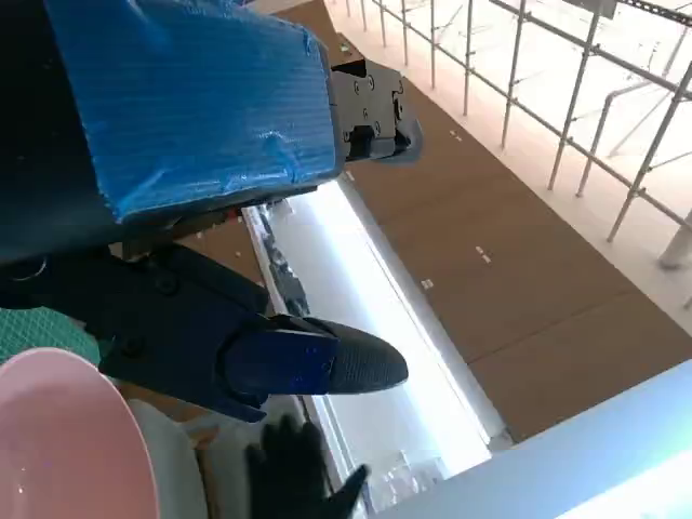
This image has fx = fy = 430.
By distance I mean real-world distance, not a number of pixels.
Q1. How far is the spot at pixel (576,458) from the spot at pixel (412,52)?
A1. 3.97 meters.

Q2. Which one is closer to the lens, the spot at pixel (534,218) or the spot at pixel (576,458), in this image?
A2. The spot at pixel (576,458).

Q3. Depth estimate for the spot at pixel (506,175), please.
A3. 2.58 meters.

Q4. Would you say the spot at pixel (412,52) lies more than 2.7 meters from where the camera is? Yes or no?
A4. Yes.

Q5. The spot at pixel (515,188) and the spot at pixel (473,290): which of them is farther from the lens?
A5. The spot at pixel (515,188).

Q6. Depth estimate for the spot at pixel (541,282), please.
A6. 2.06 meters.

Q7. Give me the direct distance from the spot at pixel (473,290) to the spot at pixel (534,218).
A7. 0.59 meters.

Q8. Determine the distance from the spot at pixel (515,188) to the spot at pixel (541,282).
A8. 0.69 meters.

